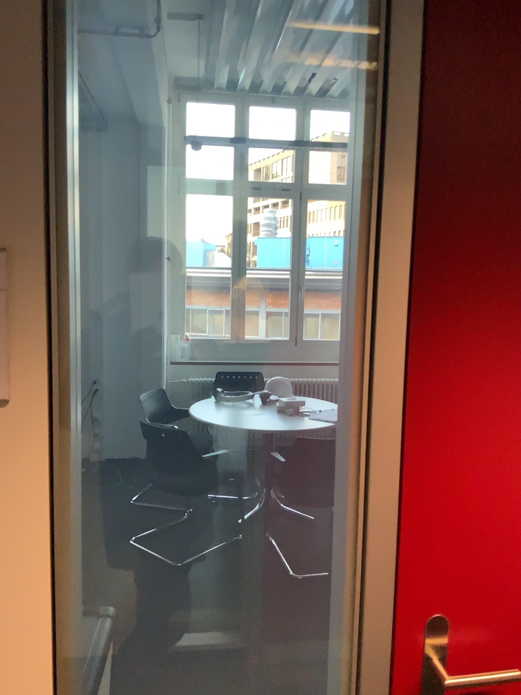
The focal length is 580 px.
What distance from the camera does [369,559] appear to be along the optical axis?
0.92 metres

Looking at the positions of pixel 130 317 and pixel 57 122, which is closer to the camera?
pixel 57 122

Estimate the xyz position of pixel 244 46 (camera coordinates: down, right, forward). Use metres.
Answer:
(-2.12, -0.11, 4.16)

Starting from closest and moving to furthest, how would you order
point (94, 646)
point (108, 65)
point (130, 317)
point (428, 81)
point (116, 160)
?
1. point (428, 81)
2. point (130, 317)
3. point (116, 160)
4. point (94, 646)
5. point (108, 65)

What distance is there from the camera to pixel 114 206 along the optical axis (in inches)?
89.4

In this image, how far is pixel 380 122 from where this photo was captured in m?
0.85

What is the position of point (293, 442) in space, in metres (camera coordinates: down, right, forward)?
(0.58, 0.19, 3.24)

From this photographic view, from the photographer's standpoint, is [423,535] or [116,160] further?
[116,160]

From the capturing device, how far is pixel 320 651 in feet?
8.47

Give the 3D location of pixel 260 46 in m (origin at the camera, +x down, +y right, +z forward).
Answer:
(-2.12, 0.01, 4.15)

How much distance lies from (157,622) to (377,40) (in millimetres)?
2735

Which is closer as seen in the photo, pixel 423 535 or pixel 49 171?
pixel 49 171

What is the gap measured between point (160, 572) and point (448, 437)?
277 centimetres

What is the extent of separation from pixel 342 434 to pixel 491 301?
1.03 feet

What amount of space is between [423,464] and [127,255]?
1646mm

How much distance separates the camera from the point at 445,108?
2.82 ft

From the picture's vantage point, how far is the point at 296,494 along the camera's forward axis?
3.54 metres

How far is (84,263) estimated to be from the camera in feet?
7.23

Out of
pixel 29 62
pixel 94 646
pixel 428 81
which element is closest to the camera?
pixel 29 62

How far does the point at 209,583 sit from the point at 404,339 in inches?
106

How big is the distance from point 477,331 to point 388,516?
323 mm

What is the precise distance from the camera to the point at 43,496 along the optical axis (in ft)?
2.75

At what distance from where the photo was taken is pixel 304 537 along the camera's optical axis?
3.69 meters
